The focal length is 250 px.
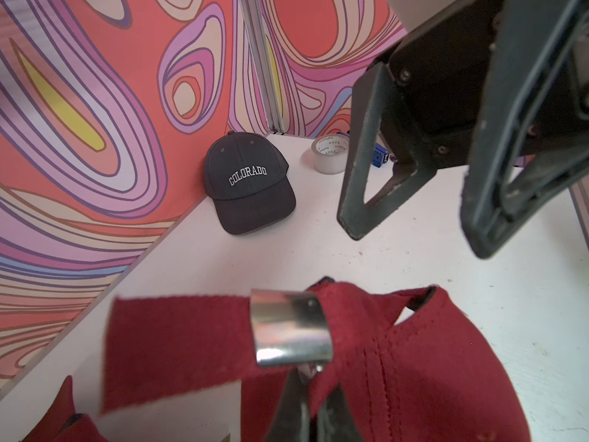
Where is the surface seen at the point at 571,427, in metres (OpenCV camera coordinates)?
(0.281, 0.196, 0.236)

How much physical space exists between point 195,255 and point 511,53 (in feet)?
1.625

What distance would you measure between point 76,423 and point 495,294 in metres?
0.486

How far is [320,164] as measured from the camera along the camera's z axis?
578 mm

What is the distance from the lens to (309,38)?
608 mm

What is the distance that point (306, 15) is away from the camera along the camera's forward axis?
1.896 ft

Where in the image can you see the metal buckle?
(291, 329)

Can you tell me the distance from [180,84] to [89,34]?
0.157 m

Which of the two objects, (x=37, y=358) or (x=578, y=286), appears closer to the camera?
(x=578, y=286)

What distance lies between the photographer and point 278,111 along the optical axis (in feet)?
2.603

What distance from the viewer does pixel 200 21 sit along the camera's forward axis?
0.538 meters

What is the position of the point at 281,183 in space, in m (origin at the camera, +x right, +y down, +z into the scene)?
(-0.027, -0.077, 0.548)

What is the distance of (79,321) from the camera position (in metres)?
0.440

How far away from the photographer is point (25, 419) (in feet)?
1.118

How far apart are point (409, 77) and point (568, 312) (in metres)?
0.392

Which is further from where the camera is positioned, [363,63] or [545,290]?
[363,63]

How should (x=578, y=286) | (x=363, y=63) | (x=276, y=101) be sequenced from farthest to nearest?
(x=276, y=101) → (x=363, y=63) → (x=578, y=286)

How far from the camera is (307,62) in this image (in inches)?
25.54
